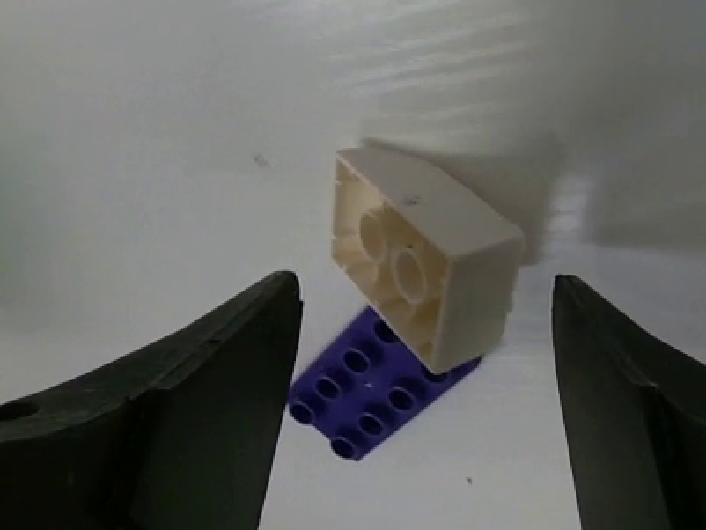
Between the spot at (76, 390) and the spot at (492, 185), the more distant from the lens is the spot at (492, 185).
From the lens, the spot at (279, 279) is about 14.1 centimeters away.
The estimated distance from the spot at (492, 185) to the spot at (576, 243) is 2.4 centimeters.
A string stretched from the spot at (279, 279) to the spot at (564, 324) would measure 5.6 centimeters.
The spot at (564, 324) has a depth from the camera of 12.6 centimeters.
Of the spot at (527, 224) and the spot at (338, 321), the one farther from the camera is the spot at (338, 321).
